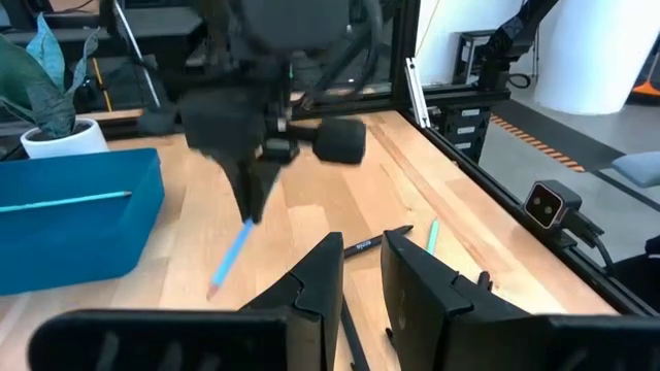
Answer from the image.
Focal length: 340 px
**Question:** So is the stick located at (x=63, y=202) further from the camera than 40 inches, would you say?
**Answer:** No.

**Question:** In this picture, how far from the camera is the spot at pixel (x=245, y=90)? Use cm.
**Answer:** 22.8

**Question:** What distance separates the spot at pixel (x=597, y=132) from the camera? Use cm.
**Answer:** 253.2

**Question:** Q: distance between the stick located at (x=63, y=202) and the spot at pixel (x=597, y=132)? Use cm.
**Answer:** 320.6

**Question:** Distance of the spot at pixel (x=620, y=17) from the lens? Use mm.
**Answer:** 2444

